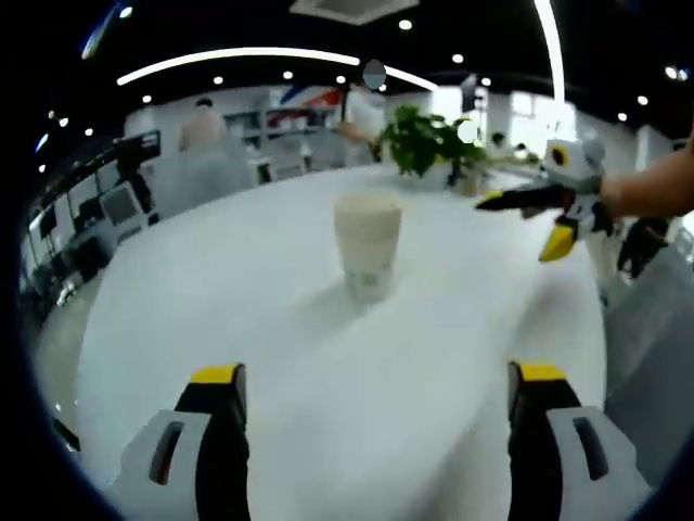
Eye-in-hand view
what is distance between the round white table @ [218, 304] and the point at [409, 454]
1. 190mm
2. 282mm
2.
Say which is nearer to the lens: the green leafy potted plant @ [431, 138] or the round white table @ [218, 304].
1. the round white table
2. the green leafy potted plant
1.
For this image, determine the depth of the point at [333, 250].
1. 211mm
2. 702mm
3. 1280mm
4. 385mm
4.
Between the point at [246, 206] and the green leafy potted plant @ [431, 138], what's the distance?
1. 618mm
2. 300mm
1.
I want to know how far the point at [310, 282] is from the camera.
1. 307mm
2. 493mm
1.
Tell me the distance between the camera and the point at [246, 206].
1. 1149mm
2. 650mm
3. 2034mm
2.
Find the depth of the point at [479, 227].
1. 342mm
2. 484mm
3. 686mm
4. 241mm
2.
